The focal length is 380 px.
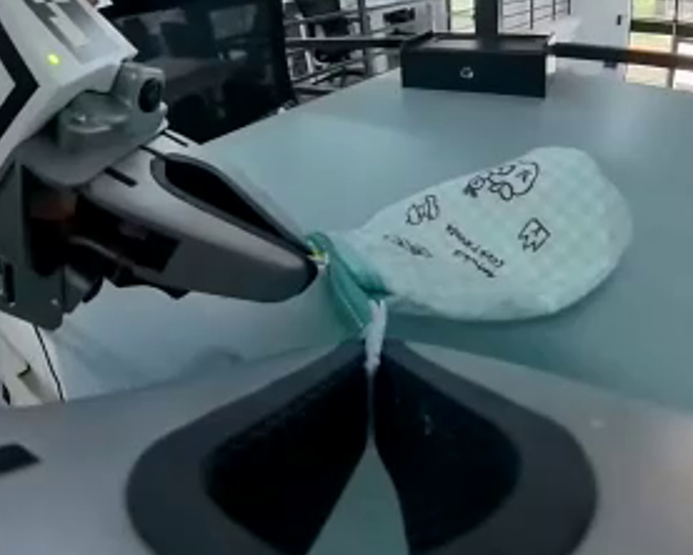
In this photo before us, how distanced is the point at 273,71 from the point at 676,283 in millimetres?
1004

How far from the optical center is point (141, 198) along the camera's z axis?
14.4cm

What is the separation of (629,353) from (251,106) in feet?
3.230

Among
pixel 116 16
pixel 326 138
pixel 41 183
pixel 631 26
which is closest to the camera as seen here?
pixel 41 183

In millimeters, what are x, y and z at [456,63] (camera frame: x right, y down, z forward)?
(179, -334, 520)

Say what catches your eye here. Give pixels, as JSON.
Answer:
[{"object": "short pale strip", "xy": [369, 326]}, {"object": "pouch", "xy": [504, 231]}]

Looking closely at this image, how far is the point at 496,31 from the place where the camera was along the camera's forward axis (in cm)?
69.3

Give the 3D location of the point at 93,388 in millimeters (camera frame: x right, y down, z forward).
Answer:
(-159, 79, 229)

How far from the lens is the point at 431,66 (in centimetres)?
54.6

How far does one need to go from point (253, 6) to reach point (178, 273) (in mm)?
979

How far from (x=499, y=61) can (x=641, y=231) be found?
37.3cm

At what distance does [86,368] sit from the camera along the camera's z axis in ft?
0.787

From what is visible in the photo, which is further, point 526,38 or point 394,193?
point 526,38

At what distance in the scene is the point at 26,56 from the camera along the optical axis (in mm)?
98

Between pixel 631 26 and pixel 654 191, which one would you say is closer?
pixel 654 191

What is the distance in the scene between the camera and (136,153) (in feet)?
0.522

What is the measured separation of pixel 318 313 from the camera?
25.3 cm

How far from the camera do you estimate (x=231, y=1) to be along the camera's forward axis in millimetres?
785
